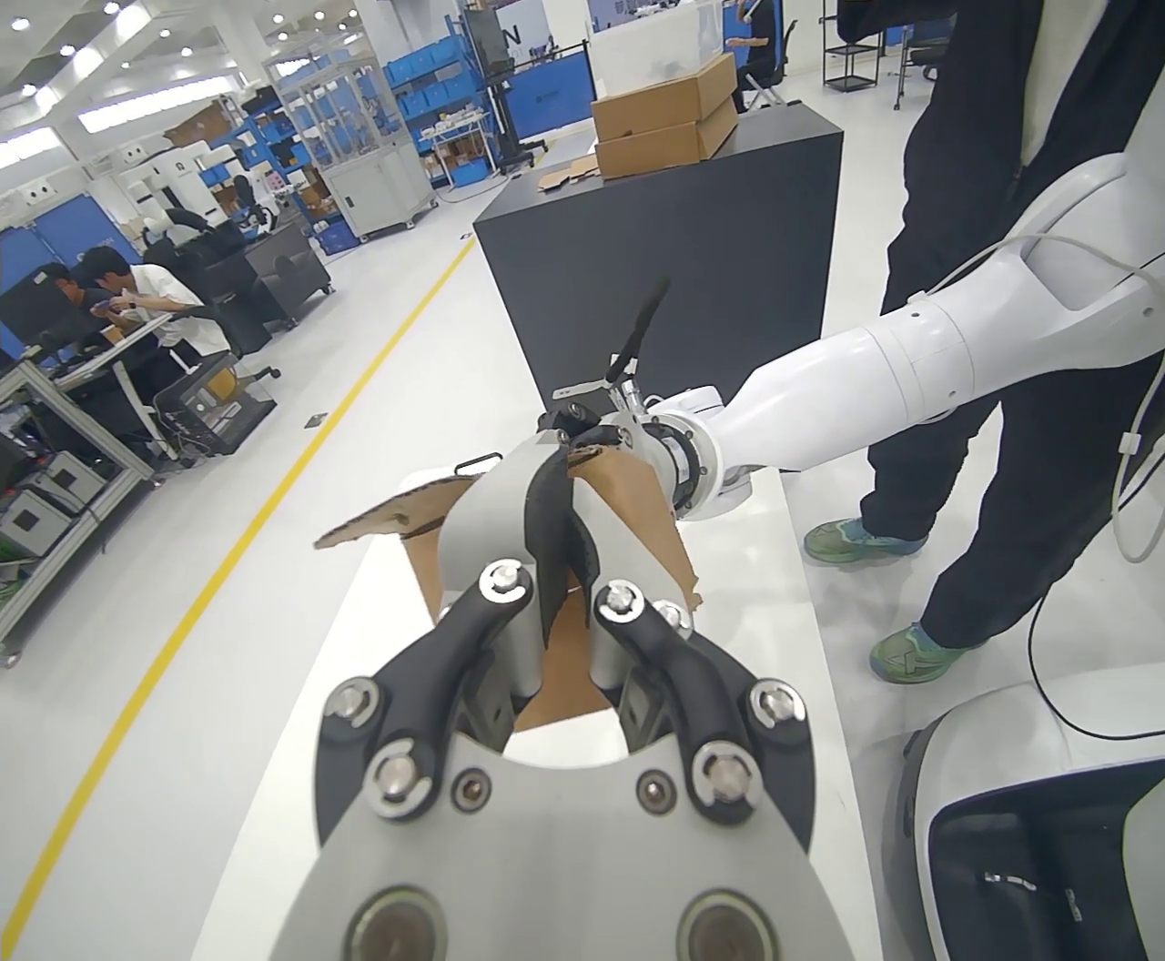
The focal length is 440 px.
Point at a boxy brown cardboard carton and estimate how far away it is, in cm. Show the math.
Pixel: (689, 98)
Edges: (660, 83), (676, 125)
Size in pixels = sqrt((676 - 660)^2 + (125 - 83)^2) = 45 px
True size ≈ 7.1 cm
Distance = focal length * true size / size in pixels = 440 * 7.1 / 45 = 69.4 cm
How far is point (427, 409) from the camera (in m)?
2.21
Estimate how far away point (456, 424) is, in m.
2.05
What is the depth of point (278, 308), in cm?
361.7
